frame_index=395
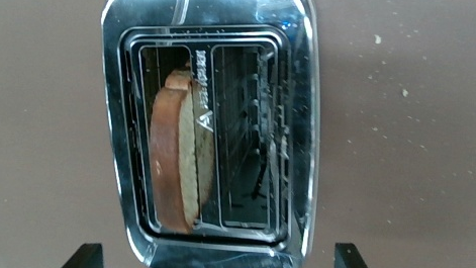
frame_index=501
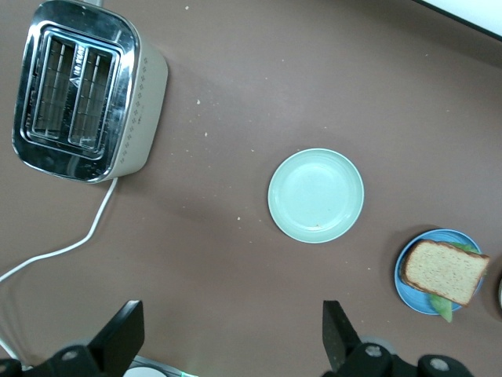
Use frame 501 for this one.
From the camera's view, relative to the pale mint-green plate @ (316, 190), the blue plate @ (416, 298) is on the right.
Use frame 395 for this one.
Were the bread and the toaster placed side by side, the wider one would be the toaster.
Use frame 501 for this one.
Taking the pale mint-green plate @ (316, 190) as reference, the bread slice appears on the right side in the photo.
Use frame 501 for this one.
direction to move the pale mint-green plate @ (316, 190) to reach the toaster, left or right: left
